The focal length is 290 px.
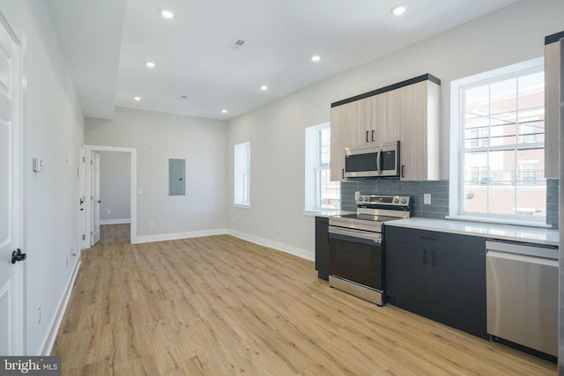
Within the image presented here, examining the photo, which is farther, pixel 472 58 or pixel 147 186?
pixel 147 186

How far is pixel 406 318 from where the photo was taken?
280 cm

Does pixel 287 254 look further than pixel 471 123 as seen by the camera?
Yes

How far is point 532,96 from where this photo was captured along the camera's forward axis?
2734 millimetres

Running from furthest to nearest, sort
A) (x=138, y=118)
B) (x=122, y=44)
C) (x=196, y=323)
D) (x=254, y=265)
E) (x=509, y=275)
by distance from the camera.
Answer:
(x=138, y=118) > (x=254, y=265) > (x=122, y=44) > (x=196, y=323) > (x=509, y=275)

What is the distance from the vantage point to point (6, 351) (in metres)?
1.44

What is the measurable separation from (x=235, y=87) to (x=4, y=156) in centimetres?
392

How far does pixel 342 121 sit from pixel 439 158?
4.20 feet

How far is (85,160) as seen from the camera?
19.1 feet

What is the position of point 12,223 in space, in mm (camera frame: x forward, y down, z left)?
(1594, 191, 1458)

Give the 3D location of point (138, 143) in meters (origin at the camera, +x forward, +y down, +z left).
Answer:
(6.45, -0.98, 3.14)

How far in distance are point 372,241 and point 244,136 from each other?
4.45 metres

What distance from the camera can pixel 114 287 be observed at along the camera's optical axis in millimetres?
3684

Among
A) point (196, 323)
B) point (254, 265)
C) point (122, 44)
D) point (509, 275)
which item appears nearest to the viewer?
point (509, 275)

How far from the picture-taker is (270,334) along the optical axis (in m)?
2.53

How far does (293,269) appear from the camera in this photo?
441cm

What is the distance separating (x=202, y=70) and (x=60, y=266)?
3.02 metres

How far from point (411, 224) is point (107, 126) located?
613cm

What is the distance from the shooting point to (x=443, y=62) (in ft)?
10.5

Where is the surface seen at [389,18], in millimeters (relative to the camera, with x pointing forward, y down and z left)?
(2939, -1690, -1069)

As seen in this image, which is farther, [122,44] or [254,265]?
[254,265]

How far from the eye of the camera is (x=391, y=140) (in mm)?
3320

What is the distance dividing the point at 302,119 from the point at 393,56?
181 cm
